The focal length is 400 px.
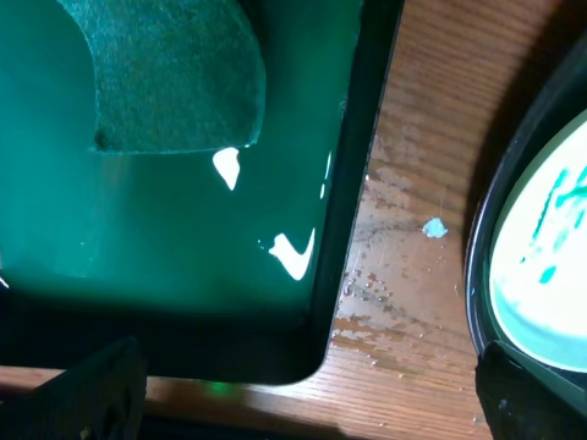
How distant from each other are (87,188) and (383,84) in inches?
5.88

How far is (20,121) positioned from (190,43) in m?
0.095

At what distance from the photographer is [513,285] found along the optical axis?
0.725 feet

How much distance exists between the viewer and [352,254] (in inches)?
8.74

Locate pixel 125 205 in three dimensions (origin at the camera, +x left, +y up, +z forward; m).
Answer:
(0.084, 0.007, 0.203)

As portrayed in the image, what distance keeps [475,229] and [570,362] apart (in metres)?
0.126

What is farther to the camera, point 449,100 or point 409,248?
point 409,248

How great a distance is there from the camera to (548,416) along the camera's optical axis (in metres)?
0.067

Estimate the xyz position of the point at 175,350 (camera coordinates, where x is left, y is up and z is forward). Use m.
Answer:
(0.067, -0.074, 0.228)

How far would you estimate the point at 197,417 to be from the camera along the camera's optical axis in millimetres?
304

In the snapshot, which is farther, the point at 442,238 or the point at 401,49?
the point at 442,238

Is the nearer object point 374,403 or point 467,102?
point 467,102

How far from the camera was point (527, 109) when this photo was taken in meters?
0.164

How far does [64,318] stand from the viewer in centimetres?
23.3

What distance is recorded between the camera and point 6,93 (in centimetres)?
17.6

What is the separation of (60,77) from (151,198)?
64 mm

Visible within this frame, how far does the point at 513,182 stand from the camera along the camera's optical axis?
17.6 centimetres
